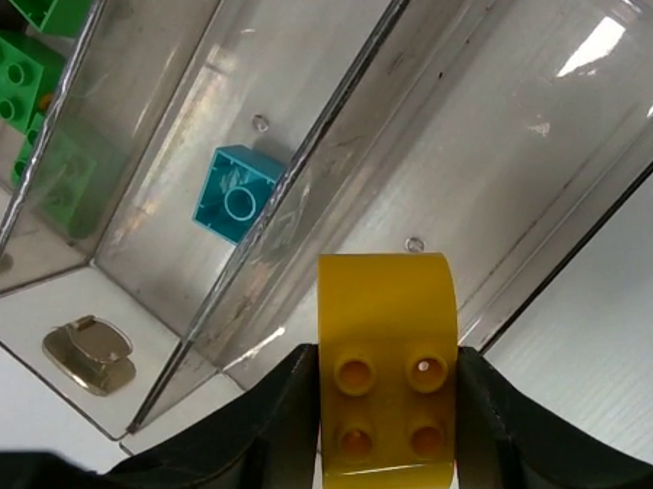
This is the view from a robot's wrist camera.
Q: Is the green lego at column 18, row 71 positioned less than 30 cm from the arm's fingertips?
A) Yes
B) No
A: A)
